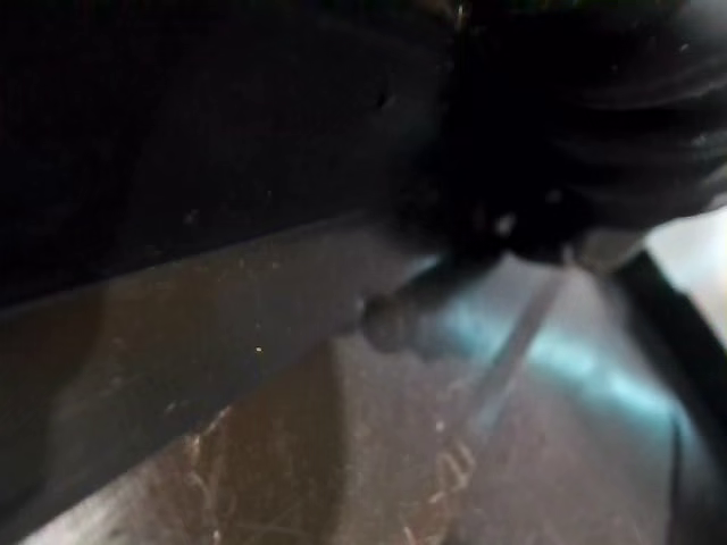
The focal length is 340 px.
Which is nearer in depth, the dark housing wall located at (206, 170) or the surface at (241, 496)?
Of the surface at (241, 496) and the dark housing wall located at (206, 170), the one nearer the lens is the surface at (241, 496).
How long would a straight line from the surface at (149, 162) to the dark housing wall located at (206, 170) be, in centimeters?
The surface at (149, 162) and the dark housing wall located at (206, 170) are 1.9 cm apart.
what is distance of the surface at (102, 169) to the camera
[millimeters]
The distance between the lens and the surface at (102, 169) is 61 mm.
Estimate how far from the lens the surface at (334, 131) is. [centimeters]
From the lens, the surface at (334, 131) is about 13.5 cm away.
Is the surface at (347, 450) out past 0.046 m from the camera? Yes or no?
Yes.
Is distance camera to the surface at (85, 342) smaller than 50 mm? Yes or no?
No.
